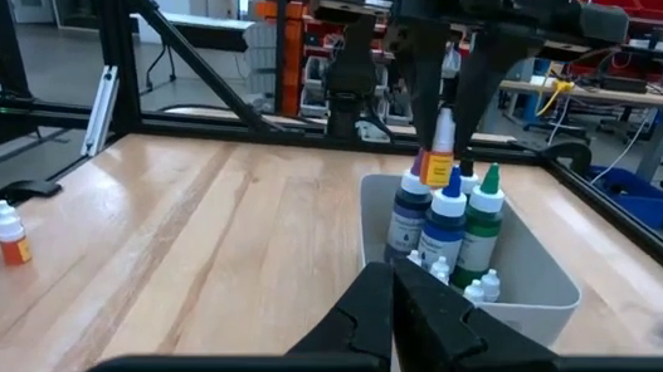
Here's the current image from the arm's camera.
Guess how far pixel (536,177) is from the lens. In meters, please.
~0.662 meters.
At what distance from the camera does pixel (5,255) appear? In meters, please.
~0.359 meters.
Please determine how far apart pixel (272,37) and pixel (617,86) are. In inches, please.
~81.1 inches.
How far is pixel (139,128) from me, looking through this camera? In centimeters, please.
~69.5 centimeters.
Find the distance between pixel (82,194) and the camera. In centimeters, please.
~49.1 centimeters.
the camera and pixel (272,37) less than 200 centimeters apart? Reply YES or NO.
NO.
